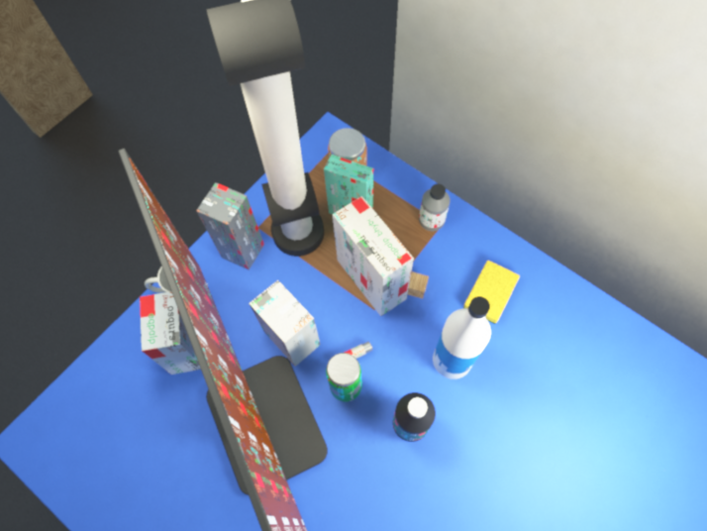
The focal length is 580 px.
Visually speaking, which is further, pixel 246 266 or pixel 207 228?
pixel 246 266

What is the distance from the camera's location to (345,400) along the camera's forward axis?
107.8cm

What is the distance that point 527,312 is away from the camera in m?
1.16

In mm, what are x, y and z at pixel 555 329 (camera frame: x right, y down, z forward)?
(401, 127, 1143)

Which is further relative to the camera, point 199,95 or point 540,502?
point 199,95

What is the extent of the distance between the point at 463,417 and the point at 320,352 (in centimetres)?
30.0

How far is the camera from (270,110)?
759 millimetres

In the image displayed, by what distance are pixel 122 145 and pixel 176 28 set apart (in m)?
0.60

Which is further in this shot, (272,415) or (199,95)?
(199,95)

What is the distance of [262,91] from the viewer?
0.72 m

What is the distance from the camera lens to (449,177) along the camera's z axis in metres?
1.78

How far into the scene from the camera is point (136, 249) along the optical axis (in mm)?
2027

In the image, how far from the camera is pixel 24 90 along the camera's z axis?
2.06 meters

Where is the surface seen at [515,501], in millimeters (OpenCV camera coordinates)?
(286, 418, 1013)

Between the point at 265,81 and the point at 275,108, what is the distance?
0.06 meters

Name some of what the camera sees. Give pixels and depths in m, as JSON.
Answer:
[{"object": "jar", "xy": [344, 376], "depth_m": 0.975}, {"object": "bottle", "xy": [413, 416], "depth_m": 0.936}, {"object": "box", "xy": [231, 225], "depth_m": 1.041}, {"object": "monitor", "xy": [237, 401], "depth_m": 0.752}]

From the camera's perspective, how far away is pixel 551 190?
4.931 ft

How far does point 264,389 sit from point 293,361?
7.8 cm
